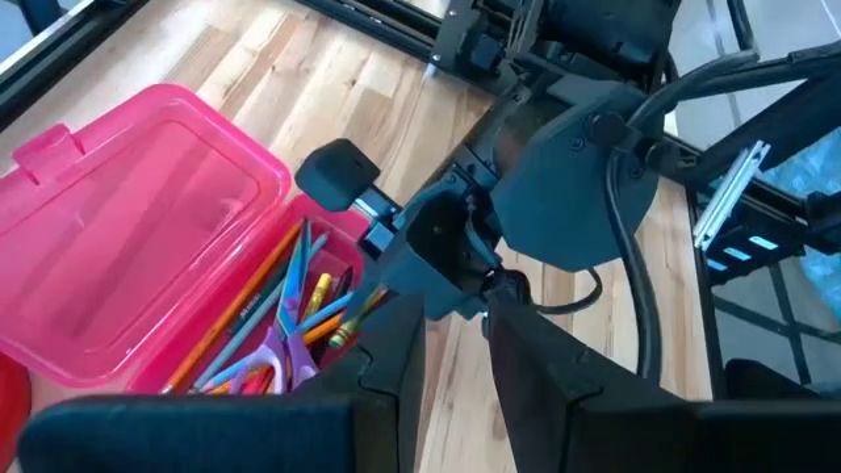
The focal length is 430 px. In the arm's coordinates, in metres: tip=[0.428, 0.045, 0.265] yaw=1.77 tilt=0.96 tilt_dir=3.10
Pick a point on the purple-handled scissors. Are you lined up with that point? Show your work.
Purple-handled scissors: pixel (281, 346)
Going straight down, the gripper lands at: (325, 444)
Offset right in the picture ≈ -0.043 m
Offset up in the picture ≈ 0.060 m
Picture right, in the arm's axes = (cos(yaw), sin(yaw)) = (cos(1.77), sin(1.77)) = (-0.198, 0.980)
Picture up, in the arm's axes = (-sin(yaw), cos(yaw)) = (-0.980, -0.198)
Move = offset right × picture right + offset up × picture up = -0.043 × (-0.198, 0.980) + 0.060 × (-0.980, -0.198) = (-0.050, -0.054) m
Goal = tip + move = (0.428, 0.045) + (-0.050, -0.054) = (0.378, -0.009) m
Length of the move = √((-0.050)² + (-0.054)²) = 0.074 m
Lined up (within 0.02 m)? 0.074 ≥ 0.02, so no
